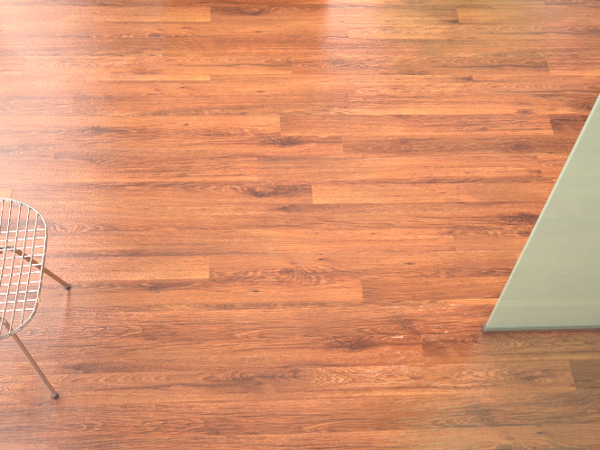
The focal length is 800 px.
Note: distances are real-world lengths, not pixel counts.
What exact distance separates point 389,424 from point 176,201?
1.25 metres

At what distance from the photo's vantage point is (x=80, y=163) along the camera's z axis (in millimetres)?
3355

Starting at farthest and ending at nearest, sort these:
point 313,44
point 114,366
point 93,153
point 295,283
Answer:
point 313,44, point 93,153, point 295,283, point 114,366

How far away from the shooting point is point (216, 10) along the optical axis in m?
3.98

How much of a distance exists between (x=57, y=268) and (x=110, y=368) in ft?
1.60

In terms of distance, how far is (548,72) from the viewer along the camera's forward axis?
3.83 meters

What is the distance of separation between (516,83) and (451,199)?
0.80m

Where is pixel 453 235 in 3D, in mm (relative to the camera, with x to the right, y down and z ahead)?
(617, 43, 3224)

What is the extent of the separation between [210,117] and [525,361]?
169cm

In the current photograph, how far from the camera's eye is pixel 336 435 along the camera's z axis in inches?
105

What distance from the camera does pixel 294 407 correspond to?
8.97 feet

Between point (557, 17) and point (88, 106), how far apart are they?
91.4 inches

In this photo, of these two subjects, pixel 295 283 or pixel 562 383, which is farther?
pixel 295 283

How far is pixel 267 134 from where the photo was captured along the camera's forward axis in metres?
3.51

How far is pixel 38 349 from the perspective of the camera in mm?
2820

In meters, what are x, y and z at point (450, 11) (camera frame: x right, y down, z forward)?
(0.75, -1.05, 4.07)

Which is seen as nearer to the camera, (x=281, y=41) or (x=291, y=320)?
(x=291, y=320)

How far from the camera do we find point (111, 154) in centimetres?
339

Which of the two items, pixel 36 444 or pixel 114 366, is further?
pixel 114 366

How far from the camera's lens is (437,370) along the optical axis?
9.34ft

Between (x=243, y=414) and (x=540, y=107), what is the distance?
2.00 metres

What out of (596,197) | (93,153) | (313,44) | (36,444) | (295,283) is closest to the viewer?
(596,197)

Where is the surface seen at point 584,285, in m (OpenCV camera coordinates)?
(0.97, 0.21, 2.73)
